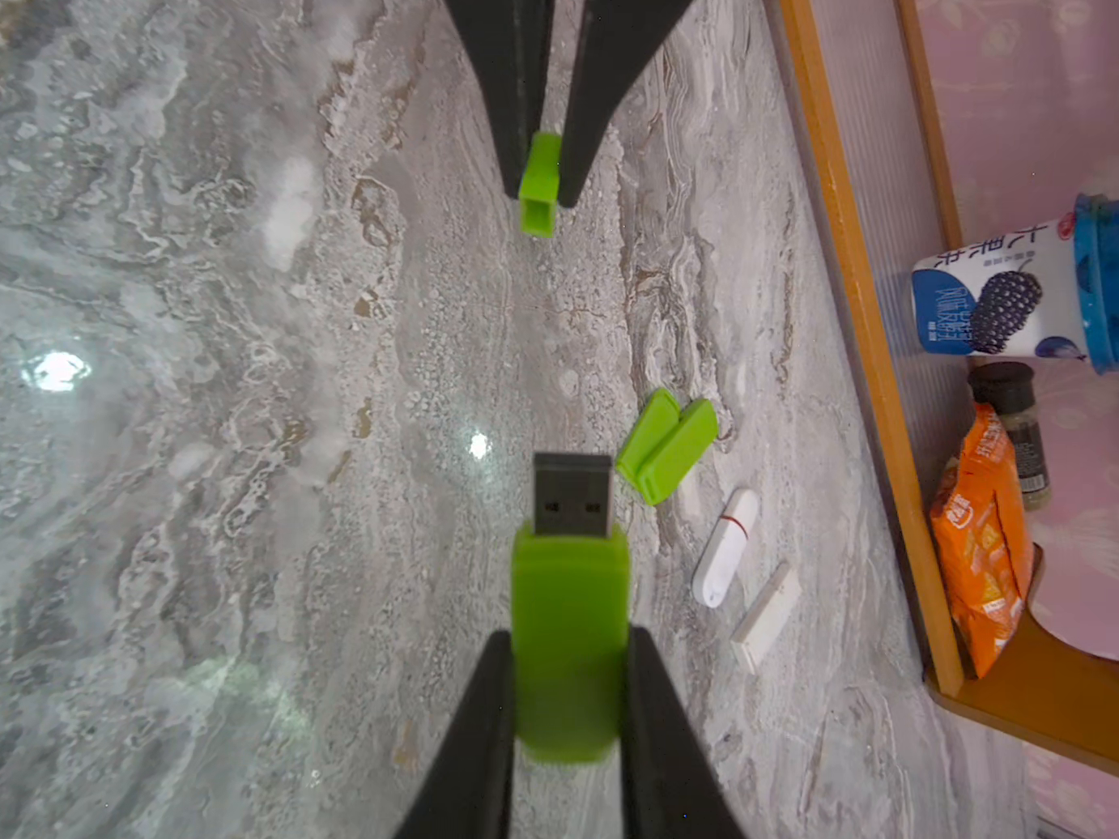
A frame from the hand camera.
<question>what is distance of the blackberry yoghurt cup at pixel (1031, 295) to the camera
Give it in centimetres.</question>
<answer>32.4</answer>
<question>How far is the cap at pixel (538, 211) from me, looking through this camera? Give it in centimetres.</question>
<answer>12.8</answer>
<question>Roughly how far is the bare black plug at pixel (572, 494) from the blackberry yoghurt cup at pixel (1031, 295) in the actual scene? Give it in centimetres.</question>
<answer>36.8</answer>
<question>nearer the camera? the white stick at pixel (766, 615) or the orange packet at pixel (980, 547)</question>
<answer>white stick</answer>
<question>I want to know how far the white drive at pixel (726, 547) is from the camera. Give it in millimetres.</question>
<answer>262</answer>
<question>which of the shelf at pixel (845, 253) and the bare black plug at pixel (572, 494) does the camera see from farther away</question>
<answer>shelf</answer>
